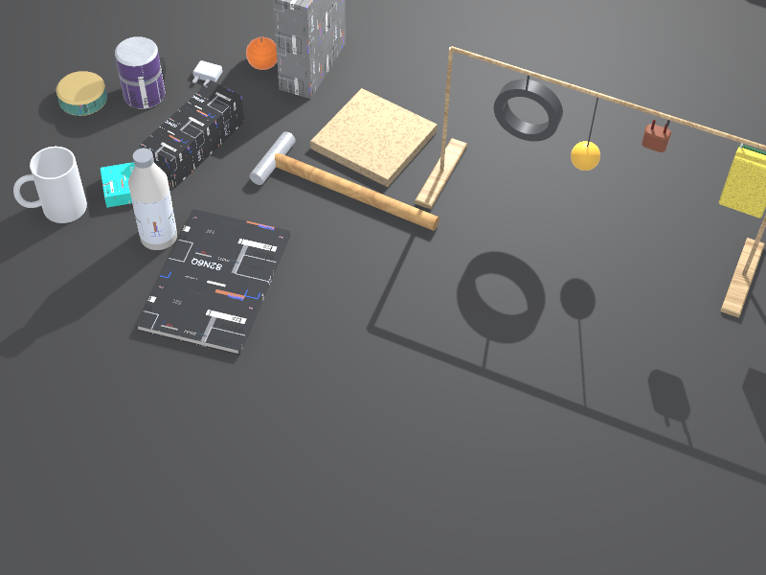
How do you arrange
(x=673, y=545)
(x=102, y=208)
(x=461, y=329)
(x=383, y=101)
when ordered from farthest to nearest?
1. (x=383, y=101)
2. (x=102, y=208)
3. (x=461, y=329)
4. (x=673, y=545)

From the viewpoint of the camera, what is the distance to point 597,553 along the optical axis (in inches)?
68.01

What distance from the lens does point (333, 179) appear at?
2.11 m

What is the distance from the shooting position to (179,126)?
83.44 inches

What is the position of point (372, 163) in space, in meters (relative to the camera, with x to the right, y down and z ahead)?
(-0.017, -0.211, 2.136)

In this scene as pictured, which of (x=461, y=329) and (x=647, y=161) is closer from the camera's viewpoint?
(x=461, y=329)

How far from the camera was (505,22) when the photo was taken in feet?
7.84

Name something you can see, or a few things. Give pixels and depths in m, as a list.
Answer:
- bottle (151,202): 1.948 m
- ball (585,155): 1.947 m

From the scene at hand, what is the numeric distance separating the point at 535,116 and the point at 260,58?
50.5cm

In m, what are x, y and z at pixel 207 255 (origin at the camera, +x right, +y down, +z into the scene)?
(-0.283, -0.052, 2.018)

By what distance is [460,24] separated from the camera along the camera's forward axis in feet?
7.83

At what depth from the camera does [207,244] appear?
2.03 m

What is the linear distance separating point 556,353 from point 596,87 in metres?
0.60

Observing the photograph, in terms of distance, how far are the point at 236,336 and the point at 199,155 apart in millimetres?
382

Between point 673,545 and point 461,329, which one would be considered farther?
point 461,329

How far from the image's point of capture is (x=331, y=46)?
2274mm

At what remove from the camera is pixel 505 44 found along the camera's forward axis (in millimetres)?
2353

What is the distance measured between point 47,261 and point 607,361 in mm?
905
